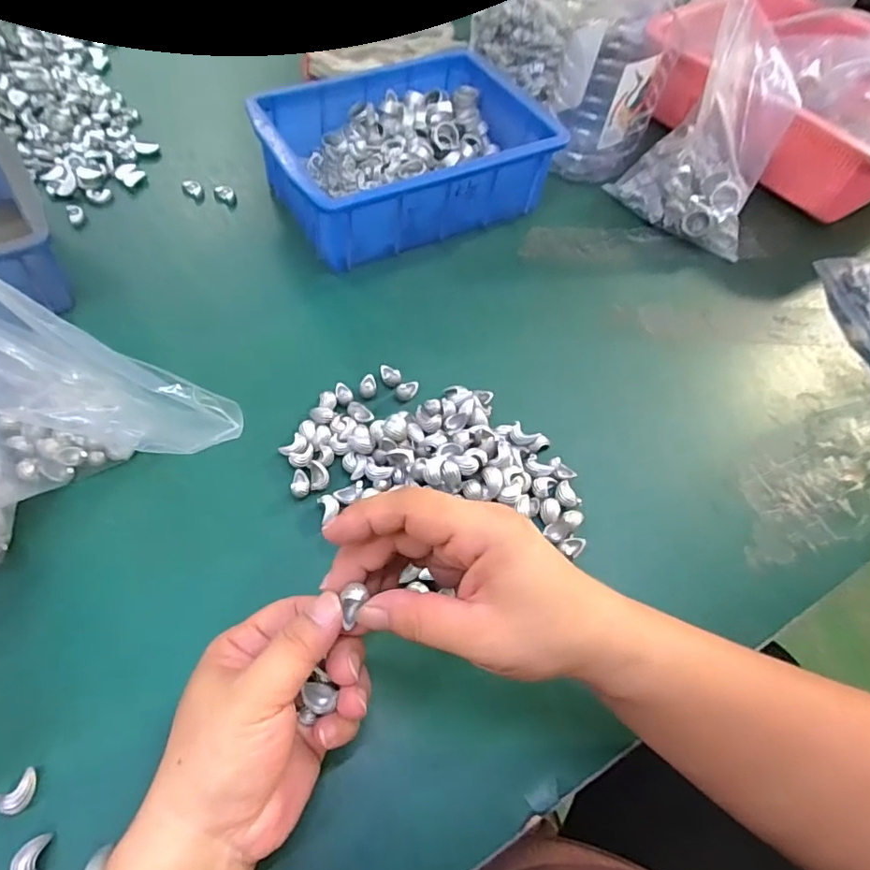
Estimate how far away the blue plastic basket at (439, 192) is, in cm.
50.0
